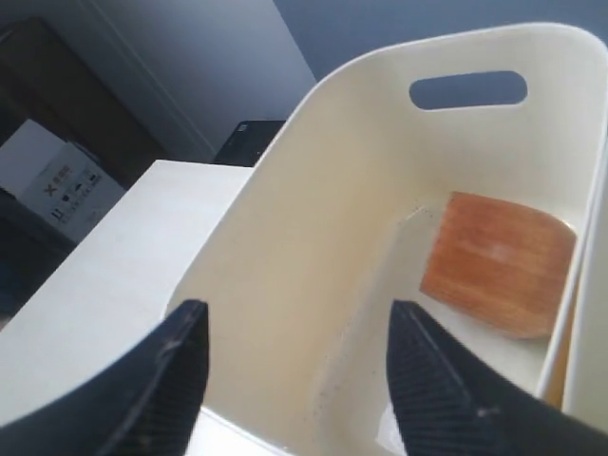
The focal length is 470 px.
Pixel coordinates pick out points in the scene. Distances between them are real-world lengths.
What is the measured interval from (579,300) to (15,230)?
153.0 centimetres

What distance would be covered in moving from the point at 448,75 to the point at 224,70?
3.085ft

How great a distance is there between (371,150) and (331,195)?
52 mm

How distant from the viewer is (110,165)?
1.532 meters

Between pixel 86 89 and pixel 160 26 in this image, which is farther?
pixel 86 89

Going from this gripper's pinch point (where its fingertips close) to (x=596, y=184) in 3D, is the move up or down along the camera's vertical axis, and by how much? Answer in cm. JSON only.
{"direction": "up", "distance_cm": 4.1}

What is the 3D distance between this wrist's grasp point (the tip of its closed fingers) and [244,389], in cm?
16.8

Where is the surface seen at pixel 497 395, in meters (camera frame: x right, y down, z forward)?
(0.031, 0.030, 0.076)

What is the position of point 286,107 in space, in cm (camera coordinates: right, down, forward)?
(-3.9, -24.2, 112.9)

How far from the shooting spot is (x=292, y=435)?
30.0cm

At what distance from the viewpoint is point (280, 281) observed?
30.4cm

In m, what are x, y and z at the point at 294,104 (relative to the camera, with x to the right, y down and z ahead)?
(-0.020, -0.242, 1.100)

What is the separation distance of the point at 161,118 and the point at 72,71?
298mm

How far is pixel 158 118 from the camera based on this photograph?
1623mm

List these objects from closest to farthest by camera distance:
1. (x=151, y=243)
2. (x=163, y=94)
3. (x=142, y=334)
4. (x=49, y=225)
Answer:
(x=142, y=334), (x=151, y=243), (x=49, y=225), (x=163, y=94)

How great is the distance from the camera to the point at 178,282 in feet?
0.810

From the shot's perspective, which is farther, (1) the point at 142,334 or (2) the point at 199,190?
(2) the point at 199,190

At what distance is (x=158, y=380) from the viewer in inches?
3.19

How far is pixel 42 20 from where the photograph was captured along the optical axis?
1.434 meters

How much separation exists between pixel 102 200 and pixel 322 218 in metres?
1.262

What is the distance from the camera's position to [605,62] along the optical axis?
8.40 inches

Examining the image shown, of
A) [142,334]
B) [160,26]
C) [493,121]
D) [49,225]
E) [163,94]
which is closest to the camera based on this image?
[493,121]

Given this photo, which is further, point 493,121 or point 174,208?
point 174,208

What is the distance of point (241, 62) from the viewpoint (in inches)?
42.97

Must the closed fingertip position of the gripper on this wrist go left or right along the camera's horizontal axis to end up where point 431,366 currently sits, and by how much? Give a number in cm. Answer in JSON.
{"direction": "right", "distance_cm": 2.5}

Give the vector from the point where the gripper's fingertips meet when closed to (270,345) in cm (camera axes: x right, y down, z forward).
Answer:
(-2.0, 5.5, 17.5)

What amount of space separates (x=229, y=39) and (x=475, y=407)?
1.076 metres
